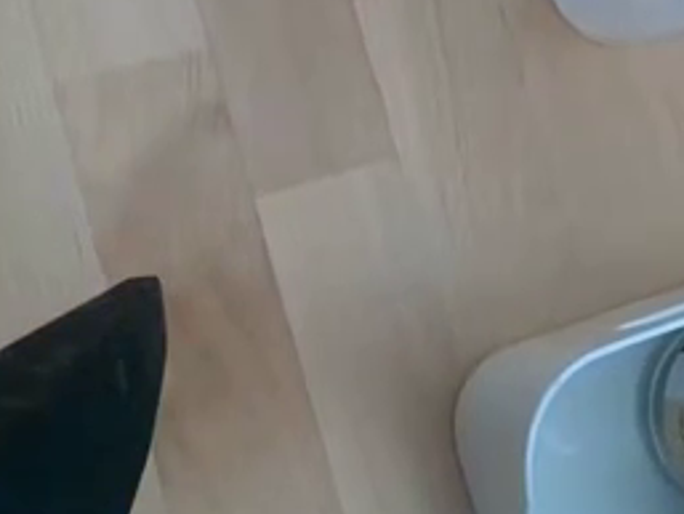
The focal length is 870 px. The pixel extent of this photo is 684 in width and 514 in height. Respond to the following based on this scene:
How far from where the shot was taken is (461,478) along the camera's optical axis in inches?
10.45

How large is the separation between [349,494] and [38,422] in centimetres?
19.6

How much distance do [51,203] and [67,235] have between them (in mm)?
10

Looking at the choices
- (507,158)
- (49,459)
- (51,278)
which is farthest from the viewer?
(507,158)

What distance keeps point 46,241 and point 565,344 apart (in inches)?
5.77

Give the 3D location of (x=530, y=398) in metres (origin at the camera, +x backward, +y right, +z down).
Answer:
(-0.195, 0.042, 0.031)

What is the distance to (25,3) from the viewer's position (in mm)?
251

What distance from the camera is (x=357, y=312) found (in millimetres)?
263

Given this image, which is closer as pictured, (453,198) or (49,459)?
(49,459)

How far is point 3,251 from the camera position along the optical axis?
247 millimetres

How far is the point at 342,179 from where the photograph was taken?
26.4 cm

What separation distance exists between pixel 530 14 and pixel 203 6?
0.346 feet

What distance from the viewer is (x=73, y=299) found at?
0.819 ft

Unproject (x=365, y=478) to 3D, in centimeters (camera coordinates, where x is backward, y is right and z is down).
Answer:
(-26.1, 0.7, 6.4)

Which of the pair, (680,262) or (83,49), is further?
(680,262)

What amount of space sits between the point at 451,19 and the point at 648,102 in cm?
7.1

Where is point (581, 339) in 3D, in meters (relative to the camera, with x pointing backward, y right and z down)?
(-0.218, 0.060, 0.020)

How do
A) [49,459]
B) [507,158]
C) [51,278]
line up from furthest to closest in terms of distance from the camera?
[507,158]
[51,278]
[49,459]

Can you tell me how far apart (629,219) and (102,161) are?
165 mm

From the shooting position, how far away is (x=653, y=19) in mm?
259

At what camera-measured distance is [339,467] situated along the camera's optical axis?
0.852 ft

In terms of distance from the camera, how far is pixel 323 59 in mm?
265

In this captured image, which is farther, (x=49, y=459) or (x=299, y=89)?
(x=299, y=89)
